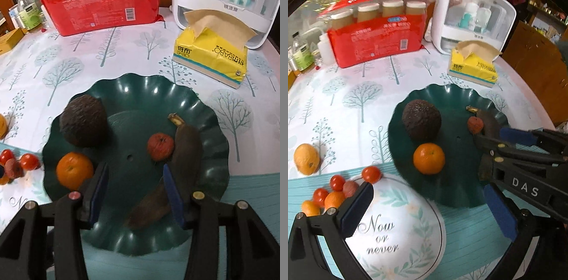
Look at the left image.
Q1. What's the small red fruit @ (160,147)'s width (millimeters)? Just the number.
A1. 31

